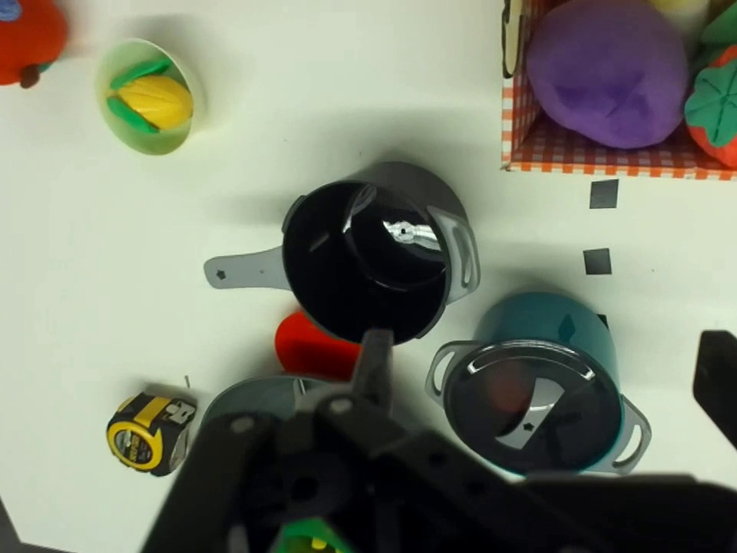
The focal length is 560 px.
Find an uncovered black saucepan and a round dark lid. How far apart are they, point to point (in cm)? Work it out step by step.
Uncovered black saucepan: pixel (357, 262), depth ≈ 43.3 cm
Round dark lid: pixel (495, 411), depth ≈ 37.1 cm
Offset across the image ≈ 14.1 cm
Depth offset = 43.3 − 37.1 = 6.2 cm
Distance = √(offset across the image² + depth offset²) = √(14.1² + 6.2²) = 15.4 cm
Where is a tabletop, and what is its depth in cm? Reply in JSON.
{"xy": [62, 238], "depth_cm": 52.0}
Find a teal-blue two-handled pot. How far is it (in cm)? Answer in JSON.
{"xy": [533, 317], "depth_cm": 37.4}
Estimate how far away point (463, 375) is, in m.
0.36
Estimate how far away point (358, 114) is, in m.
0.40
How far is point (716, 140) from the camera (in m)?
0.26
